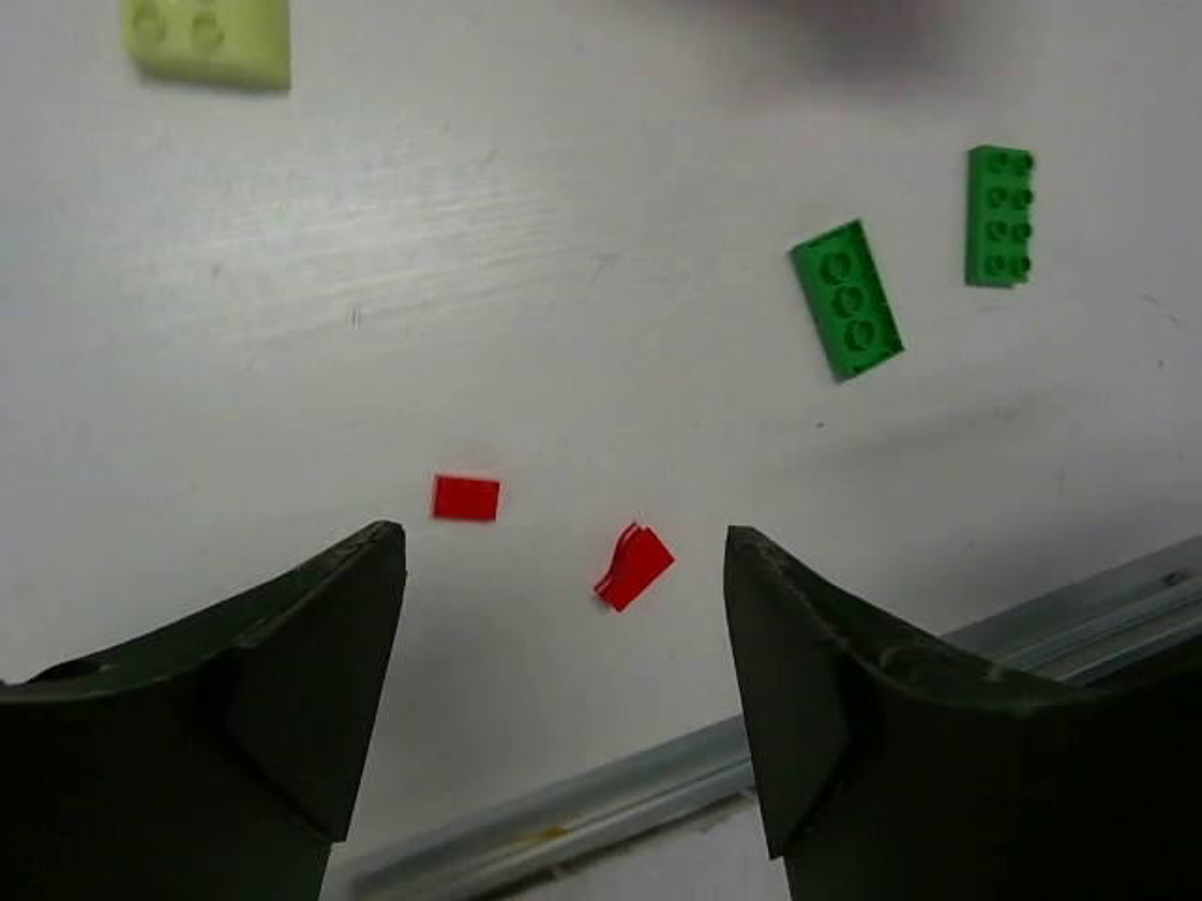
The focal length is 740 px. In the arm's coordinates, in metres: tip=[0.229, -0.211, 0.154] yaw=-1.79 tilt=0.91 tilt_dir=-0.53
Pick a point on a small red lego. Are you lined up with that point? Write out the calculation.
Small red lego: at (641, 558)
Going straight down, the gripper lands at: (443, 491)
Offset right in the image ≈ 0.078 m
Offset up in the image ≈ -0.030 m
Image right, in the arm's axes = (cos(yaw), sin(yaw)) = (cos(-1.79), sin(-1.79)) = (-0.217, -0.976)
Image up, in the arm's axes = (-sin(yaw), cos(yaw)) = (0.976, -0.217)
Move = offset right · image right + offset up · image up = 0.078 · (-0.217, -0.976) + (-0.030) · (0.976, -0.217) = (-0.046, -0.070) m
Goal = tip + move = (0.229, -0.211) + (-0.046, -0.070) = (0.183, -0.281) m
Distance to move = √((-0.046)² + (-0.070)²) = 0.084 m
Lined up (within 0.02 m)? 0.084 ≥ 0.02, so no
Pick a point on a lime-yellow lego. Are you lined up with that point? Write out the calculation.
Lime-yellow lego: at (215, 42)
Going straight down, the gripper lands at: (443, 491)
Offset right in the image ≈ -0.074 m
Offset up in the image ≈ 0.145 m
Image right, in the arm's axes = (cos(yaw), sin(yaw)) = (cos(-1.79), sin(-1.79)) = (-0.217, -0.976)
Image up, in the arm's axes = (-sin(yaw), cos(yaw)) = (0.976, -0.217)
Move = offset right · image right + offset up · image up = -0.074 · (-0.217, -0.976) + 0.145 · (0.976, -0.217) = (0.158, 0.041) m
Goal = tip + move = (0.229, -0.211) + (0.158, 0.041) = (0.387, -0.170) m
Distance to move = √(0.158² + 0.041²) = 0.163 m
Lined up (within 0.02 m)? 0.163 ≥ 0.02, so no
